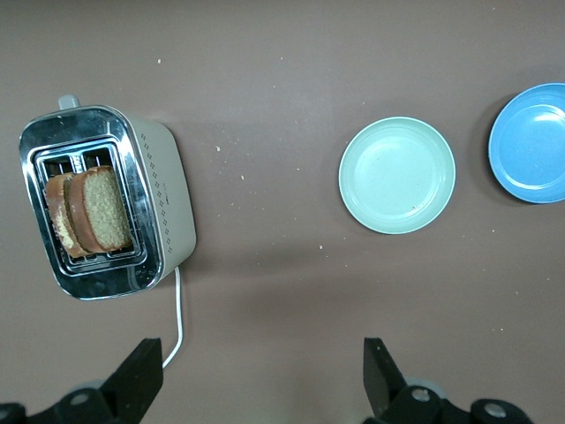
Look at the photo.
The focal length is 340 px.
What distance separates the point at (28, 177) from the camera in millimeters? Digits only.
437
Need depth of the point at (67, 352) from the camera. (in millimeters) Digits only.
664
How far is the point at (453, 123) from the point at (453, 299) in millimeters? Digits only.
322
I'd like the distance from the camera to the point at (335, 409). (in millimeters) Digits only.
672
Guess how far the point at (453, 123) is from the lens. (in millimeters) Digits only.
589
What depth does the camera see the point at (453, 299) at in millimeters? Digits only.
635
